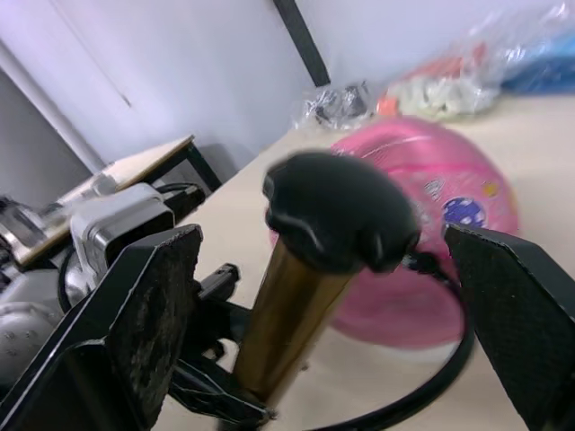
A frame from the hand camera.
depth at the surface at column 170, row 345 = 7.6 centimeters
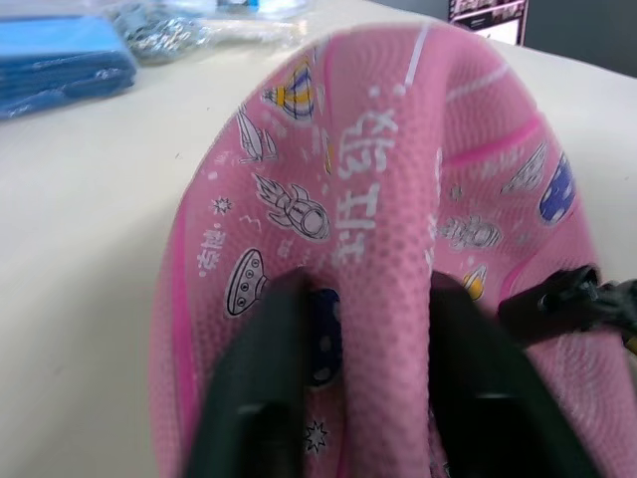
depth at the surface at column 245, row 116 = 11.7 centimeters
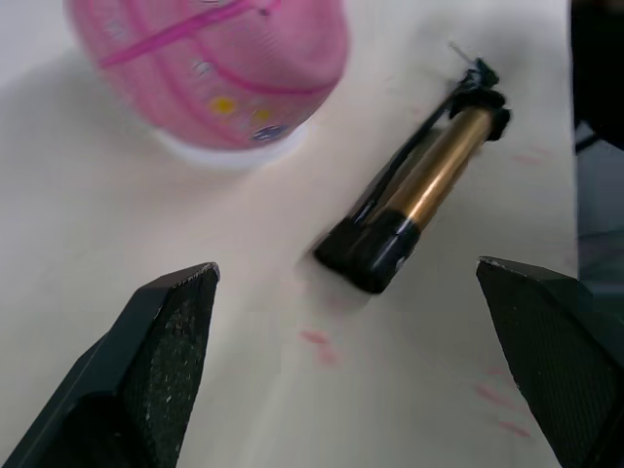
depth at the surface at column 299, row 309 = 19.9 centimeters
